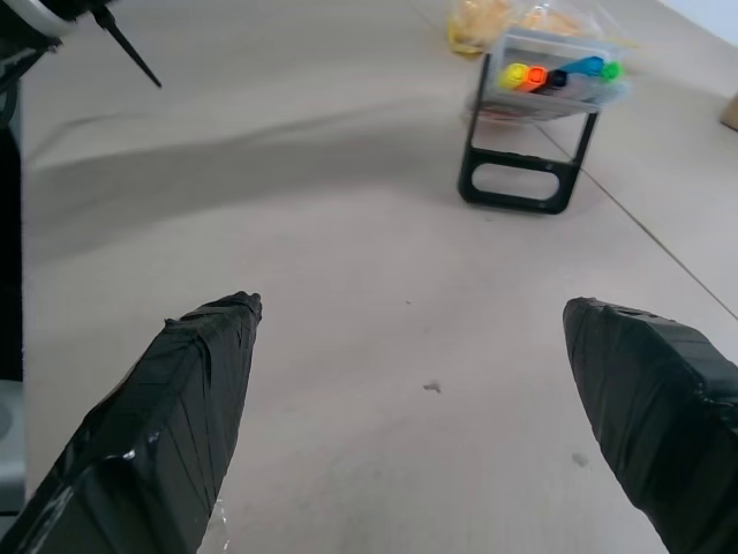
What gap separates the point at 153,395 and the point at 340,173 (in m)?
0.27

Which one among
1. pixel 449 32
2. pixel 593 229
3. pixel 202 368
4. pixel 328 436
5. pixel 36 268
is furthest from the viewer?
pixel 449 32

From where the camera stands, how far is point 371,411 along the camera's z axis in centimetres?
21.1

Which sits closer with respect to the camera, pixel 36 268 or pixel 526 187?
pixel 36 268

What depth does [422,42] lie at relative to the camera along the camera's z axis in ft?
1.52

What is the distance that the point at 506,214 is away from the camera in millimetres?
315

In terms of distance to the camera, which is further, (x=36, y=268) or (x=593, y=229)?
(x=593, y=229)

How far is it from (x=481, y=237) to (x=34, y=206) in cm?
28.0

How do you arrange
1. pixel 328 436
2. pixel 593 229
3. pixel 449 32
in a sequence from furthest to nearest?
pixel 449 32 > pixel 593 229 > pixel 328 436

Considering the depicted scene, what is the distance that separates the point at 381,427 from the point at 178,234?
16.4cm

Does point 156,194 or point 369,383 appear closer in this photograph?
point 369,383

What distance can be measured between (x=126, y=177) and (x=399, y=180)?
0.603 feet

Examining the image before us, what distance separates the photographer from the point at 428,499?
0.621 feet

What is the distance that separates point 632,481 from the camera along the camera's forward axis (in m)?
0.07

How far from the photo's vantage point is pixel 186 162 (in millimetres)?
309

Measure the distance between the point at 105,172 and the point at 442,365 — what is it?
0.814 feet

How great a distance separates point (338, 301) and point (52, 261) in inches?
6.33

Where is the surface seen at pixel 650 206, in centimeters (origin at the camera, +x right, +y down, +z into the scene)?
(21.7, -5.4, 33.8)

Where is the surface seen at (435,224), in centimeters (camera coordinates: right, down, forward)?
(4.7, -3.4, 29.9)

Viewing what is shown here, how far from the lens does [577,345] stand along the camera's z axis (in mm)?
96

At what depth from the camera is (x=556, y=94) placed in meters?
0.27

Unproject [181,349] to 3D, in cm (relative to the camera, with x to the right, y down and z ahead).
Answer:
(-2.8, 1.1, 7.0)

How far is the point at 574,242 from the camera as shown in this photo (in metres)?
0.30
